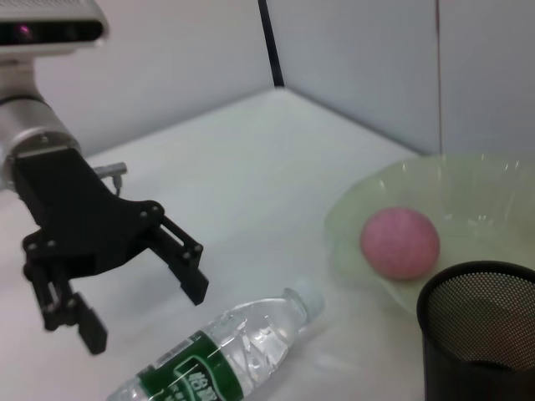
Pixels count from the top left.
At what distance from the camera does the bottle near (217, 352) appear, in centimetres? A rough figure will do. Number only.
36
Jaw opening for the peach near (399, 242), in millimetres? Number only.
66
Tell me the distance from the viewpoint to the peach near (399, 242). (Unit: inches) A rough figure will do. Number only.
17
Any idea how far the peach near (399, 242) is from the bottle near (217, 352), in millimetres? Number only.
173
